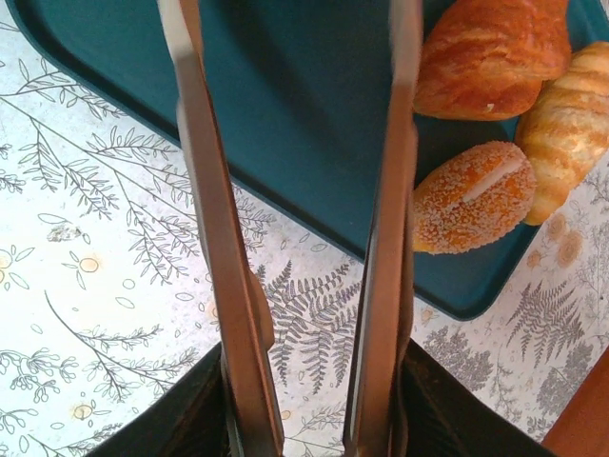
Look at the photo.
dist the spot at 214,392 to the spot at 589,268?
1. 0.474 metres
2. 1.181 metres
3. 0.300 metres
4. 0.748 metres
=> 1
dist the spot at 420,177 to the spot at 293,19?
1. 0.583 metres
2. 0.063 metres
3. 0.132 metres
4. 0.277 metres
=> 3
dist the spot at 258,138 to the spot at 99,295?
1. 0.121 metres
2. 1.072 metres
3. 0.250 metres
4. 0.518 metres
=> 1
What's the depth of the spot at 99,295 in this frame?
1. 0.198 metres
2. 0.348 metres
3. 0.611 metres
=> 1
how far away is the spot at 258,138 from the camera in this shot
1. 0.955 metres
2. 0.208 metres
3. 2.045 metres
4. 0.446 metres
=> 2
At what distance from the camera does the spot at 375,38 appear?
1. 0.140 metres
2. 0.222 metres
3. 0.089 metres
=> 2
